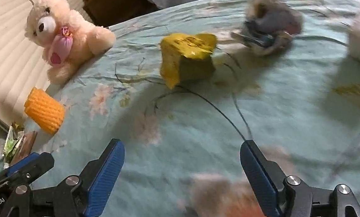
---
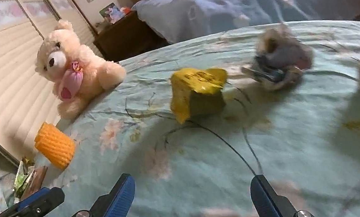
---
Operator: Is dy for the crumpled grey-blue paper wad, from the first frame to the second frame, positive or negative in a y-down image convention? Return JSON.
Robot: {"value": "positive"}
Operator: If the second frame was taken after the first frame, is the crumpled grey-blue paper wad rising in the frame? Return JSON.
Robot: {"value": "no"}
